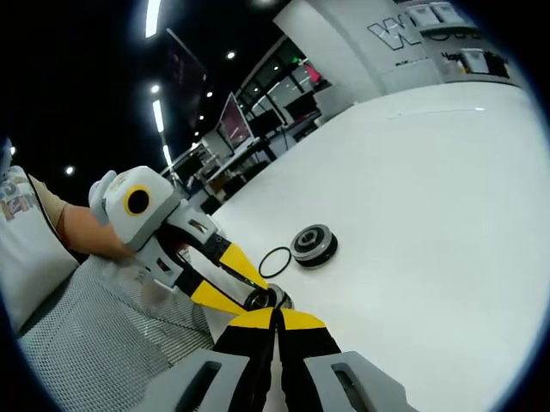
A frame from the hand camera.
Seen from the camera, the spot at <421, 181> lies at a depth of 15.0 centimeters.
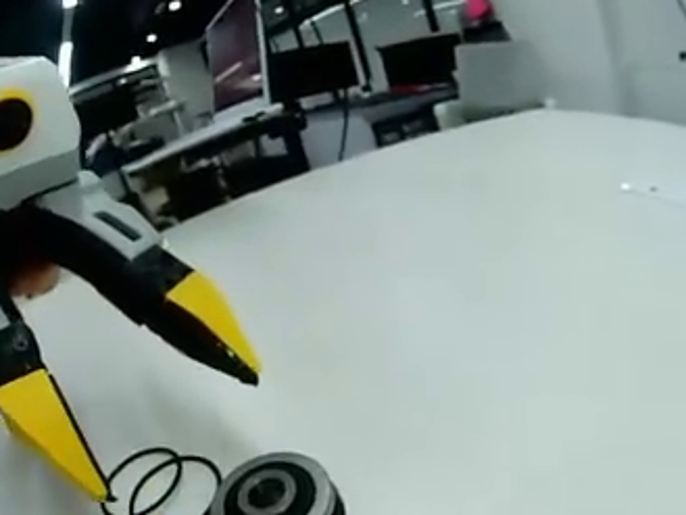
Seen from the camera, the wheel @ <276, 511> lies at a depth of 11.6 centimeters.
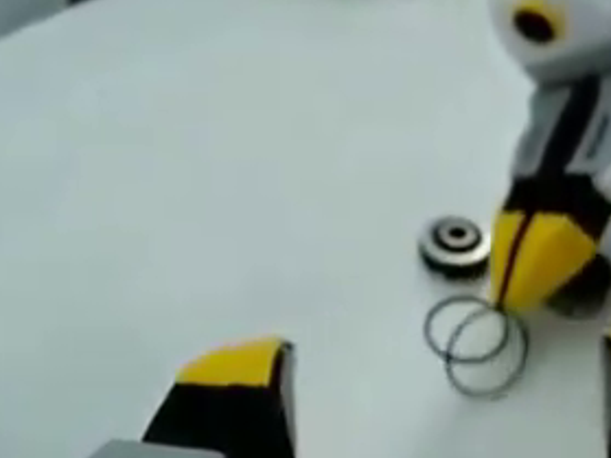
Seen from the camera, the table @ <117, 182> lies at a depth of 38.0 centimeters.
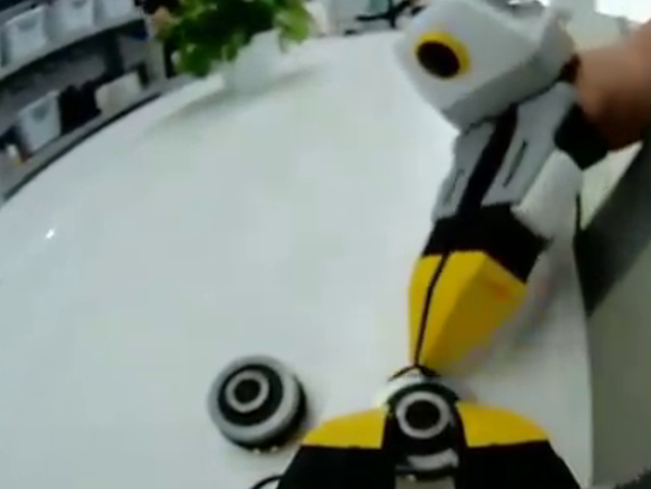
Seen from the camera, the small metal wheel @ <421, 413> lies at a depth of 12.1 centimeters.
